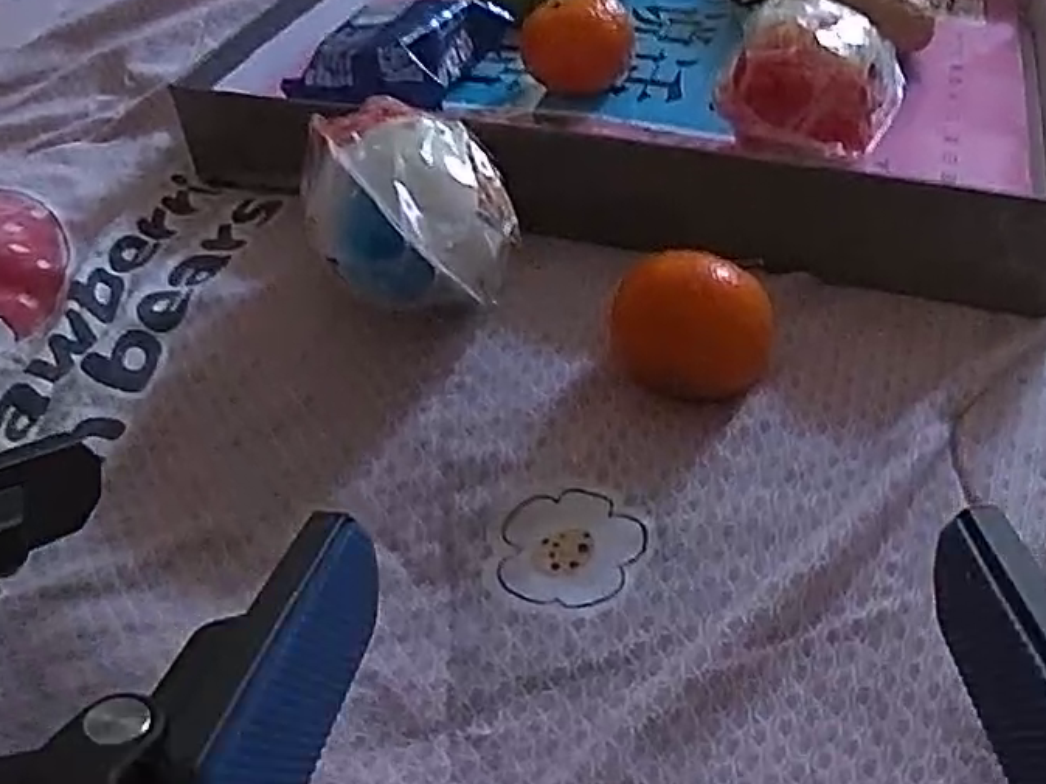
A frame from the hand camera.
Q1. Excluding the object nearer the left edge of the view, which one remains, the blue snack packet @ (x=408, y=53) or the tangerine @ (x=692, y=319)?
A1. the tangerine

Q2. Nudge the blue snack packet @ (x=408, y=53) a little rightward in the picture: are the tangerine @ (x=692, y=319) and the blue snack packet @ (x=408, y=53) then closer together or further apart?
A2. closer together

